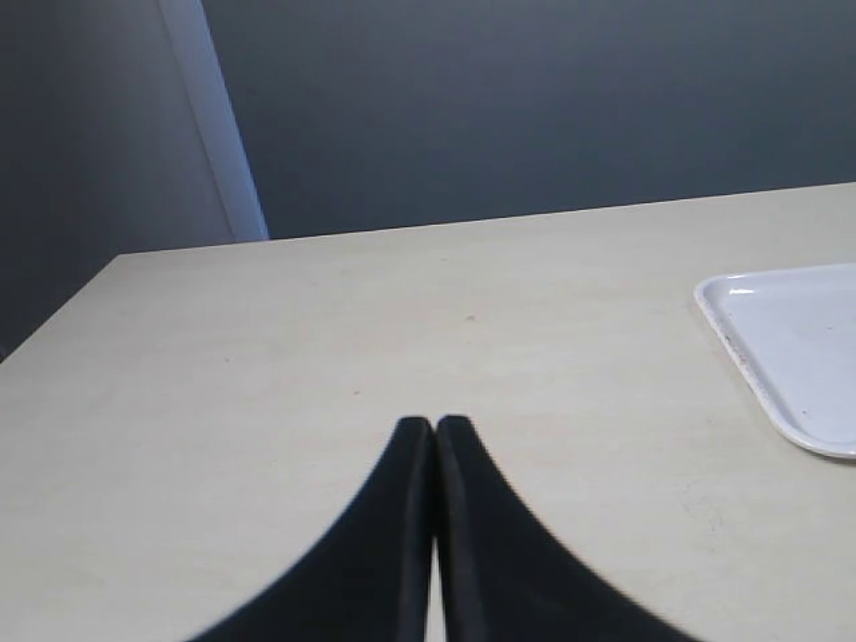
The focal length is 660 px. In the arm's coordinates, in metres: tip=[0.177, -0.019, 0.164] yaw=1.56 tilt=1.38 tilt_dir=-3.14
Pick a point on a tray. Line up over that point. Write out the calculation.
Tray: pixel (803, 353)
Where the gripper would land: below the image
Offset right in the image: about 0.228 m
Offset up in the image: about 0.265 m
Image right, in the arm's axes = (cos(yaw), sin(yaw)) = (cos(1.56), sin(1.56)) = (0.011, 1.000)
Image up, in the arm's axes = (-sin(yaw), cos(yaw)) = (-1.000, 0.011)
Move = offset right * image right + offset up * image up = 0.228 * (0.011, 1.000) + 0.265 * (-1.000, 0.011) = (-0.262, 0.231) m
New position = tip + move = (0.177, -0.019) + (-0.262, 0.231) = (-0.085, 0.212) m
Length of the move = sqrt((-0.262)^2 + 0.231^2) = 0.349 m
Lined up already (within 0.02 m)? 0.349 >= 0.02, so no
